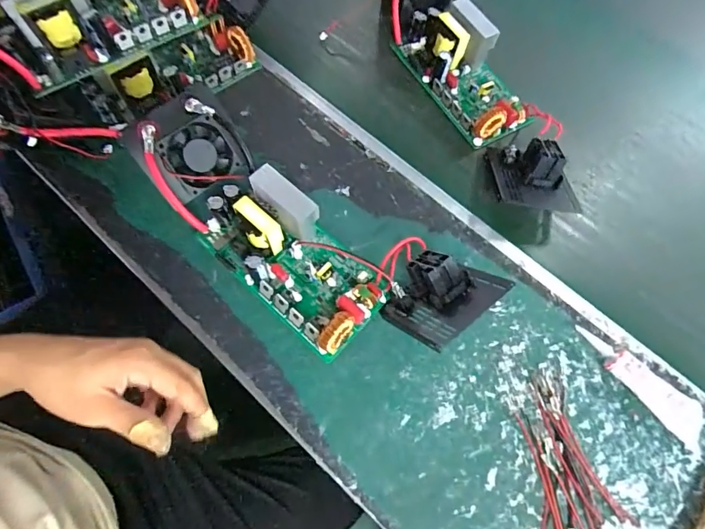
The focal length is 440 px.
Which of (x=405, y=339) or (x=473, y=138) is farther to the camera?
(x=473, y=138)

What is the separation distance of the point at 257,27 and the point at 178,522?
23.73 inches

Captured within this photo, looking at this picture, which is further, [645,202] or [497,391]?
[645,202]

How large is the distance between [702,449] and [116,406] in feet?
1.629

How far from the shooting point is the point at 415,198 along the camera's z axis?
48.8 cm

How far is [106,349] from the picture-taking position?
0.331 metres

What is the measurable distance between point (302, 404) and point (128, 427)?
140 millimetres

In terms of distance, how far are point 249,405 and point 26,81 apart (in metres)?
0.445

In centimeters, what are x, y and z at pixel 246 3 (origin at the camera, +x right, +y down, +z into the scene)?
(-13.1, -32.4, 54.2)

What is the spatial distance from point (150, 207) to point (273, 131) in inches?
6.57

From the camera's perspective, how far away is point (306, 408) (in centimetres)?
39.2

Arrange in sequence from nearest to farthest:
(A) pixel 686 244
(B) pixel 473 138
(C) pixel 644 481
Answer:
1. (C) pixel 644 481
2. (B) pixel 473 138
3. (A) pixel 686 244

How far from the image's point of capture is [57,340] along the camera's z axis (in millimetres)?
335

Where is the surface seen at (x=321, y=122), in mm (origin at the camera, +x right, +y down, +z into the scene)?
(-36, -170, 521)

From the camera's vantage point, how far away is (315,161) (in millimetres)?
500

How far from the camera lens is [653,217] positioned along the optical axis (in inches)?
61.16

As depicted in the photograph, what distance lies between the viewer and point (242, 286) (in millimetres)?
430

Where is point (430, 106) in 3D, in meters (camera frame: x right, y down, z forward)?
(0.097, -0.198, 0.550)

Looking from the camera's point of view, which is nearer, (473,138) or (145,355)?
(145,355)

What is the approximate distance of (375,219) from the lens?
0.476m

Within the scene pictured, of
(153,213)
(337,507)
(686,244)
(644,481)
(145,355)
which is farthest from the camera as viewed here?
(686,244)

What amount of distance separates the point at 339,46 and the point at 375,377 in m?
0.426

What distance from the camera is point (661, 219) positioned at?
154.0 cm
